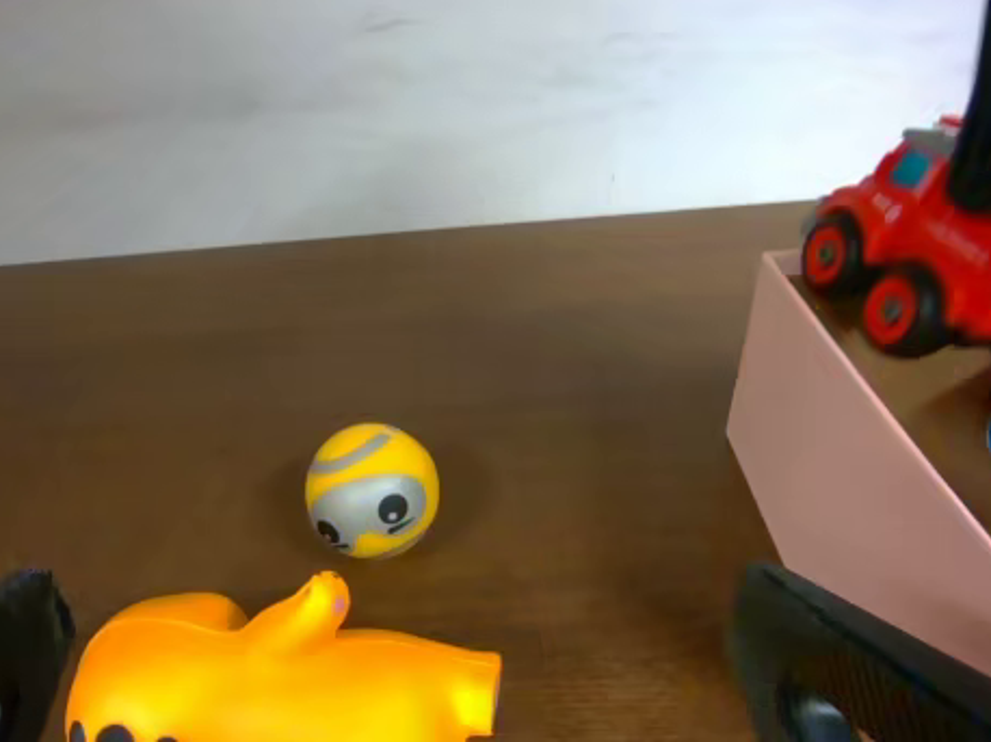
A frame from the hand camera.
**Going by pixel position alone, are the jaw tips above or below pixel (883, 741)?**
Above

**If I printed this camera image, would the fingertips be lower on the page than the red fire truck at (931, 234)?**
Yes

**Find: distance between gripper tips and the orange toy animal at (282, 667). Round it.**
Approximately 14 centimetres

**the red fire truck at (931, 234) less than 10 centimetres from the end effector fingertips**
No

